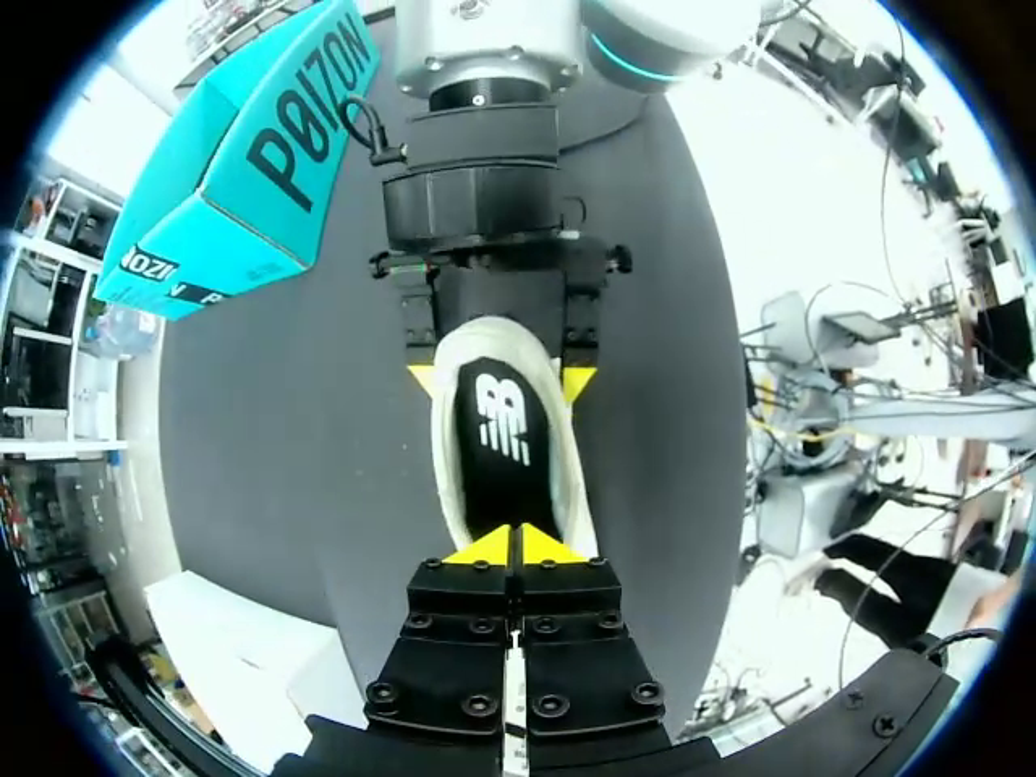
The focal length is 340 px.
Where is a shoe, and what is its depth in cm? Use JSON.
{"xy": [505, 454], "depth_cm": 21.6}
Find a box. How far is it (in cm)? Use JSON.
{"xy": [253, 233], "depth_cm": 17.9}
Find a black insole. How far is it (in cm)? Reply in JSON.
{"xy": [502, 420], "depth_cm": 21.5}
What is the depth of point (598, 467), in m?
0.25
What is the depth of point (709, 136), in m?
1.04
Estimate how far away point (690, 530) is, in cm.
24.6
